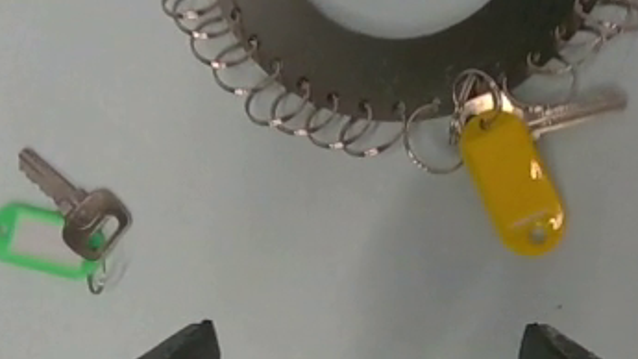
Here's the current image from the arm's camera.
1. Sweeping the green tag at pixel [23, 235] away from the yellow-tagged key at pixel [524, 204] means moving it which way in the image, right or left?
Left.
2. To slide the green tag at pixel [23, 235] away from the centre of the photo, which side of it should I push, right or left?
Right.
